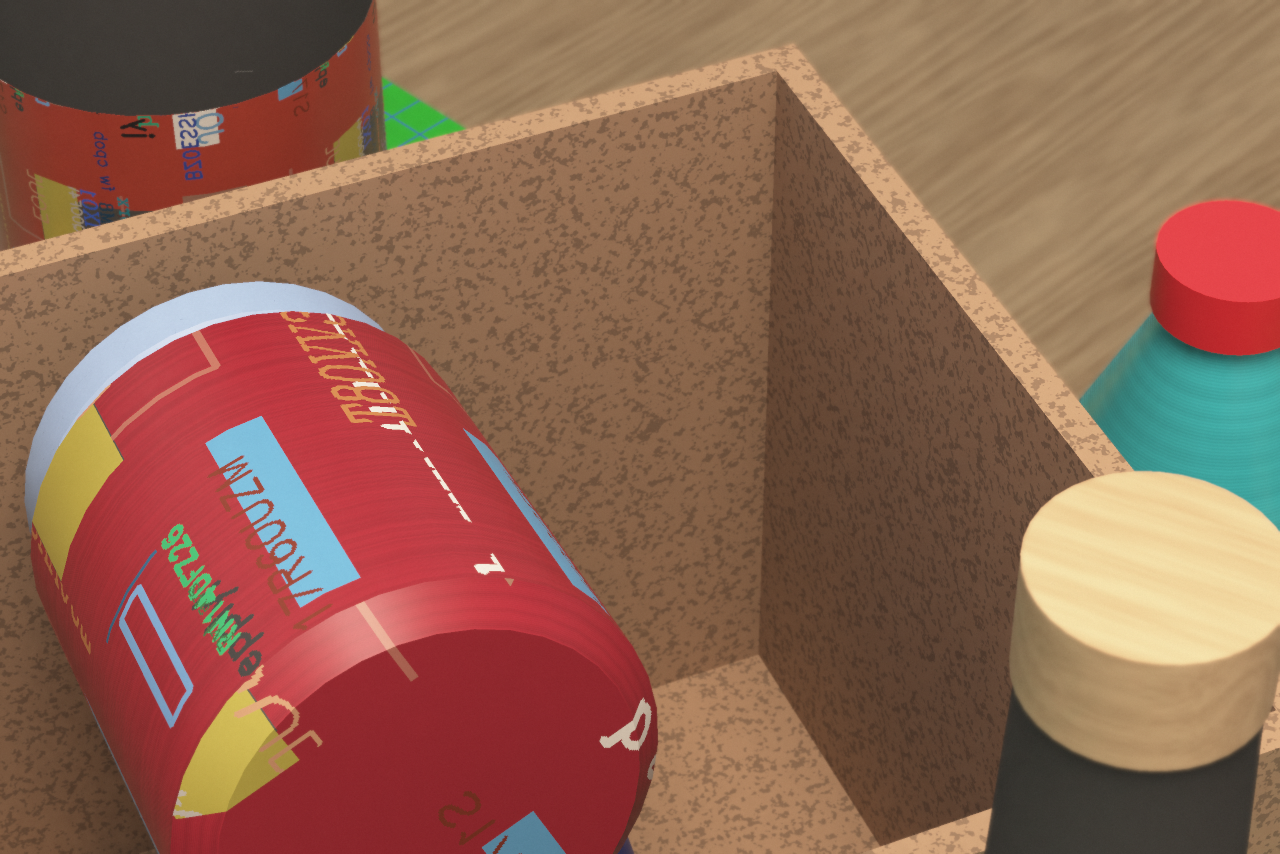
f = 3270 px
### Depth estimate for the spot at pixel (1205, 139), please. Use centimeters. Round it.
about 195 centimeters

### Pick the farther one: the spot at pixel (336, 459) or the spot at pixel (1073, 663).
the spot at pixel (336, 459)

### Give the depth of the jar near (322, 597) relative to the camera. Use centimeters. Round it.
about 52 centimeters

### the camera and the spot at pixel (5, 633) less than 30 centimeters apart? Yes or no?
no

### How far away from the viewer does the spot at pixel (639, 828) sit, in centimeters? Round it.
about 72 centimeters

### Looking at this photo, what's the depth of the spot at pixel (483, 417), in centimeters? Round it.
about 67 centimeters

